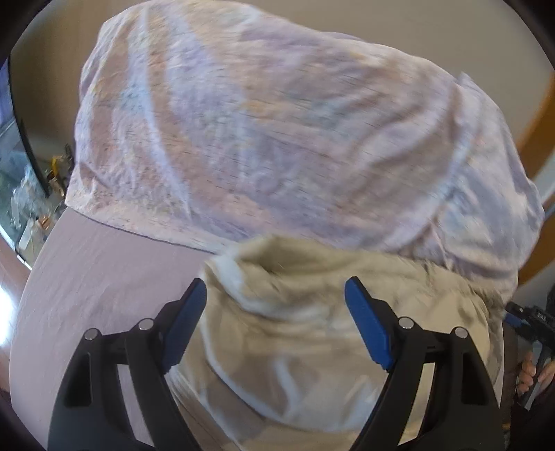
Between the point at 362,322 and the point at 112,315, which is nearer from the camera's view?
the point at 362,322

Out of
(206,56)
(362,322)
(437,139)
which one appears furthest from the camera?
(437,139)

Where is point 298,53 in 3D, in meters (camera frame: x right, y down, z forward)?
(0.020, -0.172, 0.161)

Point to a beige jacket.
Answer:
(312, 333)

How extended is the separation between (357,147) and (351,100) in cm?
5.5

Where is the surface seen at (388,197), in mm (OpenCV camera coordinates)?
(140, -37, 243)

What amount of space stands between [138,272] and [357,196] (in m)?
0.292

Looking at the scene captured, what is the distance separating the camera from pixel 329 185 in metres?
0.236

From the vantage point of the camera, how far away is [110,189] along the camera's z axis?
9.45 inches

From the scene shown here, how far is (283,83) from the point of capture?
182 millimetres

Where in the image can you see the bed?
[96, 270]

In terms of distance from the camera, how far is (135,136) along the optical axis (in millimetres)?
202

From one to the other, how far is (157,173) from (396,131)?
0.294 meters

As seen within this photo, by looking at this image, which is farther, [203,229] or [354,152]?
[203,229]

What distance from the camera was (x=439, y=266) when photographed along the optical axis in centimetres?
27.7

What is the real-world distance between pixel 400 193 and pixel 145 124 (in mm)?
326

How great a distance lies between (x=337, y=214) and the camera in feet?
0.845

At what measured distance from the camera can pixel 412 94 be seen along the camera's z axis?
0.599 ft

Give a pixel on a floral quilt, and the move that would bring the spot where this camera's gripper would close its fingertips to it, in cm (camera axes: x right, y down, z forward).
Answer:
(270,138), offset (-0.7, -12.5, 7.7)

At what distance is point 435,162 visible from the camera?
223mm
